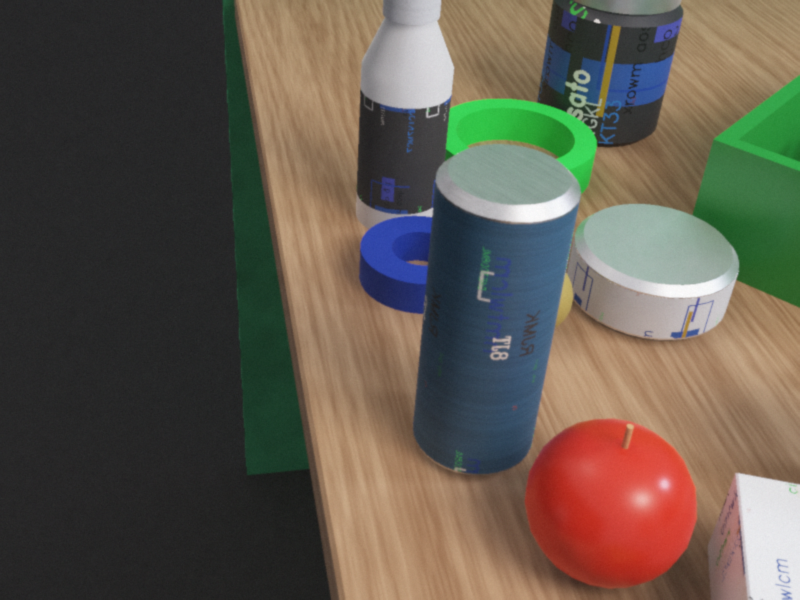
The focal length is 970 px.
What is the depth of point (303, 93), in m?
0.706
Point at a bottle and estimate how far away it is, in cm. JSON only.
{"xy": [403, 113], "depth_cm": 51.5}
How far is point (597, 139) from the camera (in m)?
0.656
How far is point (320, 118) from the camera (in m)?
0.676
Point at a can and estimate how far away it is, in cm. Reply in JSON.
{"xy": [491, 304], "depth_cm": 35.6}
